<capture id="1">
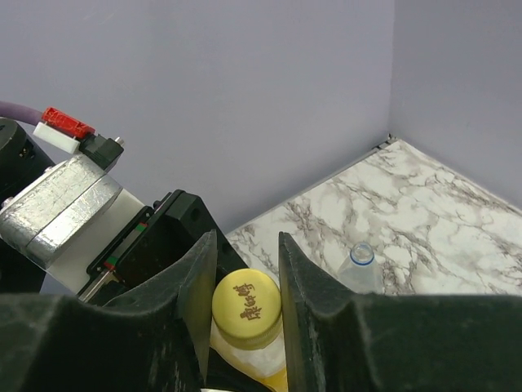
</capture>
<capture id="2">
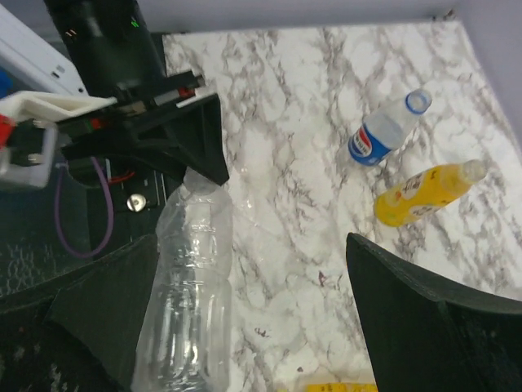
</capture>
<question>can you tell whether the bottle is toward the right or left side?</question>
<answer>right</answer>
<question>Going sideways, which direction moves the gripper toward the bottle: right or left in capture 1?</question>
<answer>right</answer>
